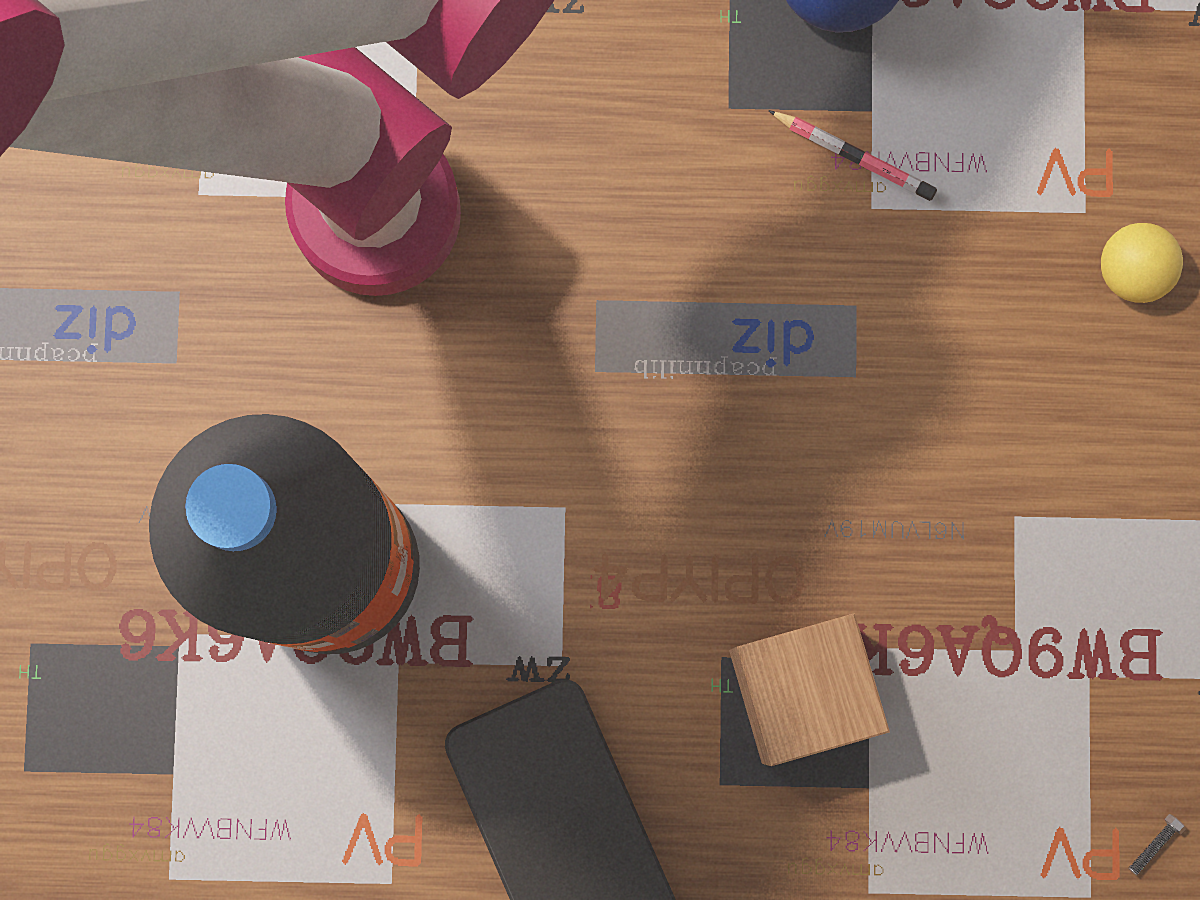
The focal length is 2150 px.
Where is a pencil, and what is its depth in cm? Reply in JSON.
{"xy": [857, 155], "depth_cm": 109.2}
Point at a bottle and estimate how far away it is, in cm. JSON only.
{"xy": [282, 538], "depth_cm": 79.2}
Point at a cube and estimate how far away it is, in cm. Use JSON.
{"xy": [809, 690], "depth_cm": 100.9}
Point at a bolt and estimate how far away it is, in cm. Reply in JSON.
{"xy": [1157, 843], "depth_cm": 105.2}
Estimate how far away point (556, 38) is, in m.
1.106
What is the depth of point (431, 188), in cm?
106.1
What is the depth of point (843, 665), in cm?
101.0
